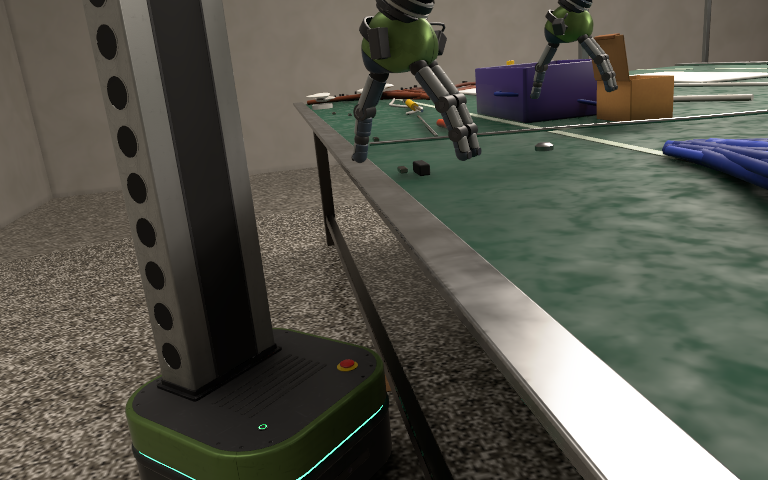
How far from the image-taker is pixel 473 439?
4.928ft

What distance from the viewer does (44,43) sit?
203.69 inches

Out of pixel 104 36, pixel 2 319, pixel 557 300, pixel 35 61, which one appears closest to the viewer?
pixel 557 300

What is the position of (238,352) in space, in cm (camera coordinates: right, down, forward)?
(-33.4, 25.8, 139.3)

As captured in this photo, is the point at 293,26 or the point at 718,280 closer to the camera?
the point at 718,280

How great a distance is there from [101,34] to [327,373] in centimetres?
82.3

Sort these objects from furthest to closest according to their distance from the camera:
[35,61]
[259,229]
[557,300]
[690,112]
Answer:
[35,61], [259,229], [690,112], [557,300]

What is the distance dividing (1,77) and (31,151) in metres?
0.65

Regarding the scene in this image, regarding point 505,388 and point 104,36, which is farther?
point 505,388

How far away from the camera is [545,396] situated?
29.2 cm

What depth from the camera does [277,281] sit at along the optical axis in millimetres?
2766

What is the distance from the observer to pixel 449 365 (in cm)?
187.1

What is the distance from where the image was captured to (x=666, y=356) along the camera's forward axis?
0.34m

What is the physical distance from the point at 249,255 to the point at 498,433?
75.4 centimetres

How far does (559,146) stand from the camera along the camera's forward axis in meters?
1.08

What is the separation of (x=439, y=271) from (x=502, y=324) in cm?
11.0

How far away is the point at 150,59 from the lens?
1143 mm

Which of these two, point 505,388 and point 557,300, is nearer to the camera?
point 557,300

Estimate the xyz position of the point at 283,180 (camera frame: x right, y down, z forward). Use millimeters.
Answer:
(-877, -520, 5306)

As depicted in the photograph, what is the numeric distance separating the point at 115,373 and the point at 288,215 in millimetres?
2088

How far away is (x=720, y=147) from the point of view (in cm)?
78.0

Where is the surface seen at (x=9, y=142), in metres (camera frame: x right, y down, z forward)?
(-2.946, -0.767, 4.779)

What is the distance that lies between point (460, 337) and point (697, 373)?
1750 mm
